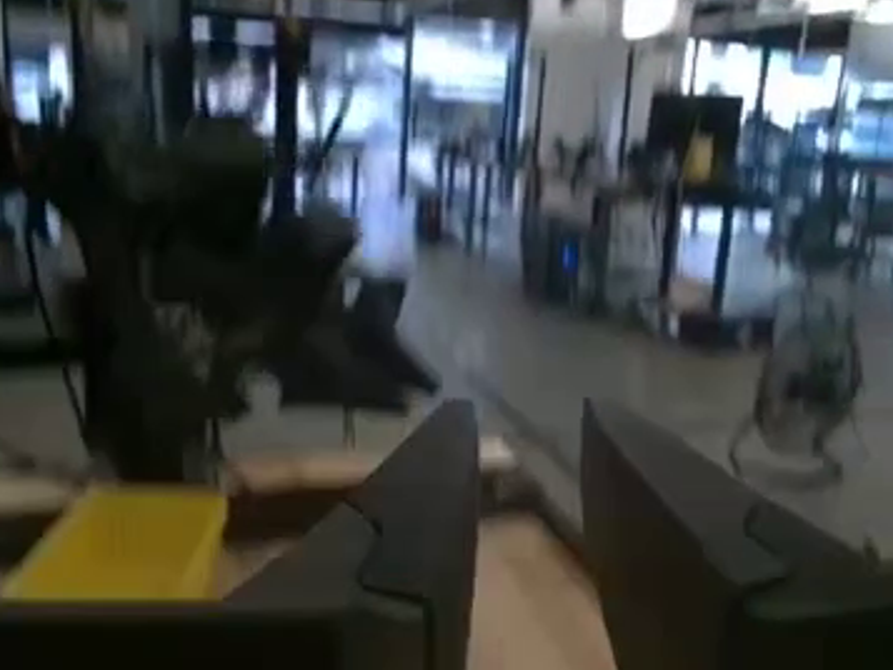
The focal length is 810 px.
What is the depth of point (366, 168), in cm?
525.5
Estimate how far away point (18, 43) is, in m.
4.19
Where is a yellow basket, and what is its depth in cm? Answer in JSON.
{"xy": [131, 546], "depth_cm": 63.9}
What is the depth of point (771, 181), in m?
4.79
